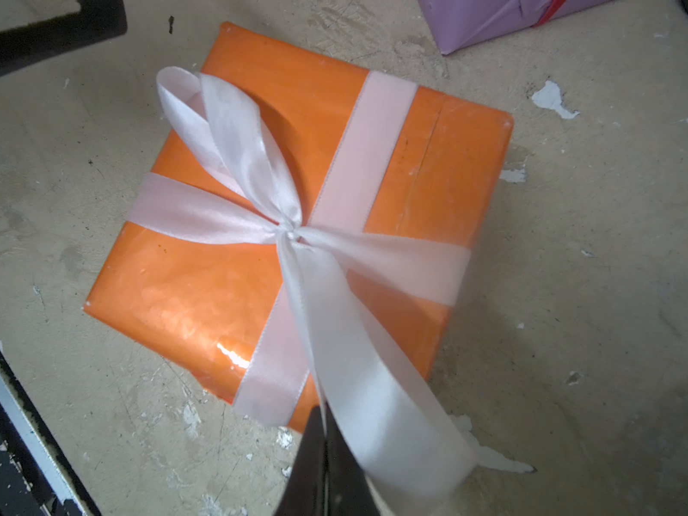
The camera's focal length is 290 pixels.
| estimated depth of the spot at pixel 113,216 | 19.3 centimeters |
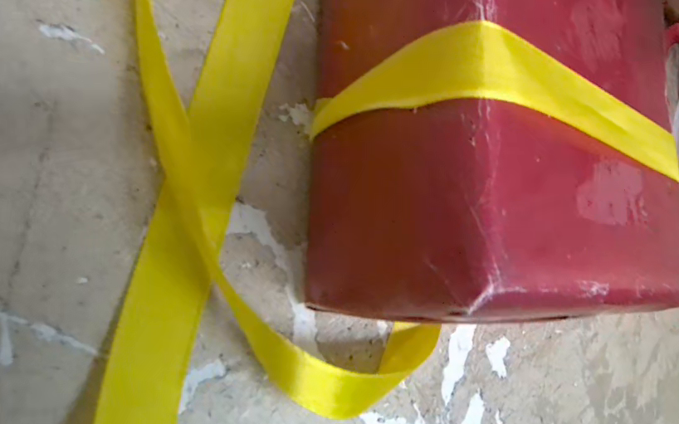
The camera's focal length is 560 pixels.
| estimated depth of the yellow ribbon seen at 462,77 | 13.5 centimeters |
